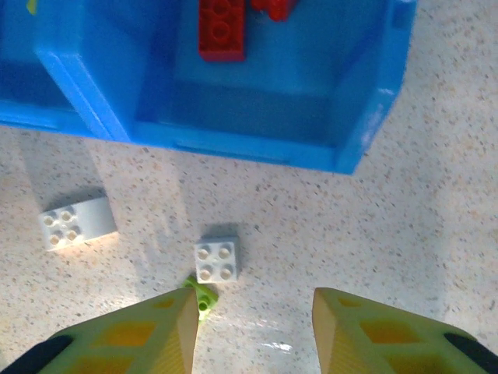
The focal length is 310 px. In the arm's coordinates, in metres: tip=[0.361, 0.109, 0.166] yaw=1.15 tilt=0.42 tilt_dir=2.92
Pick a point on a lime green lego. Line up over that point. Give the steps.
Lime green lego: pixel (203, 298)
Going straight down, the gripper lands at: (271, 224)
Gap right in the image ≈ -0.055 m
Gap up in the image ≈ -0.059 m
Image right, in the arm's axes = (cos(yaw), sin(yaw)) = (cos(1.15), sin(1.15)) = (0.408, 0.913)
Image up, in the arm's axes = (-sin(yaw), cos(yaw)) = (-0.913, 0.408)
Move = gap right × image right + gap up × image up = -0.055 × (0.408, 0.913) + (-0.059) × (-0.913, 0.408) = (0.031, -0.074) m
Goal = tip + move = (0.361, 0.109) + (0.031, -0.074) = (0.392, 0.035) m
Length of the move = √(0.031² + (-0.074)²) = 0.080 m
Lined up before the move (within 0.02 m)? 0.080 ≥ 0.02, so no
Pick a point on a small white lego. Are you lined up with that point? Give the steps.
Small white lego: pixel (216, 258)
Going straight down, the gripper lands at: (271, 224)
Gap right in the image ≈ -0.041 m
Gap up in the image ≈ -0.023 m
Image right, in the arm's axes = (cos(yaw), sin(yaw)) = (cos(1.15), sin(1.15)) = (0.408, 0.913)
Image up, in the arm's axes = (-sin(yaw), cos(yaw)) = (-0.913, 0.408)
Move = gap right × image right + gap up × image up = -0.041 × (0.408, 0.913) + (-0.023) × (-0.913, 0.408) = (0.004, -0.047) m
Goal = tip + move = (0.361, 0.109) + (0.004, -0.047) = (0.365, 0.062) m
Length of the move = √(0.004² + (-0.047)²) = 0.047 m
Lined up (within 0.02 m)? 0.047 ≥ 0.02, so no
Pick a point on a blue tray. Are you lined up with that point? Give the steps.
Blue tray: pixel (234, 143)
Going straight down, the gripper lands at: (271, 224)
Gap right in the image ≈ -0.020 m
Gap up in the image ≈ 0.059 m
Image right, in the arm's axes = (cos(yaw), sin(yaw)) = (cos(1.15), sin(1.15)) = (0.408, 0.913)
Image up, in the arm's axes = (-sin(yaw), cos(yaw)) = (-0.913, 0.408)
Move = gap right × image right + gap up × image up = -0.020 × (0.408, 0.913) + 0.059 × (-0.913, 0.408) = (-0.062, 0.006) m
Goal = tip + move = (0.361, 0.109) + (-0.062, 0.006) = (0.299, 0.115) m
Length of the move = √((-0.062)² + 0.006²) = 0.062 m
Lined up (within 0.02 m)? 0.062 ≥ 0.02, so no
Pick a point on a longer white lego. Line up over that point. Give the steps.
Longer white lego: pixel (76, 222)
Going straight down, the gripper lands at: (271, 224)
Gap right in the image ≈ -0.155 m
Gap up in the image ≈ 0.004 m
Image right, in the arm's axes = (cos(yaw), sin(yaw)) = (cos(1.15), sin(1.15)) = (0.408, 0.913)
Image up, in the arm's axes = (-sin(yaw), cos(yaw)) = (-0.913, 0.408)
Move = gap right × image right + gap up × image up = -0.155 × (0.408, 0.913) + 0.004 × (-0.913, 0.408) = (-0.067, -0.140) m
Goal = tip + move = (0.361, 0.109) + (-0.067, -0.140) = (0.294, -0.031) m
Length of the move = √((-0.067)² + (-0.140)²) = 0.155 m
Lined up before the move (within 0.02 m)? 0.155 ≥ 0.02, so no
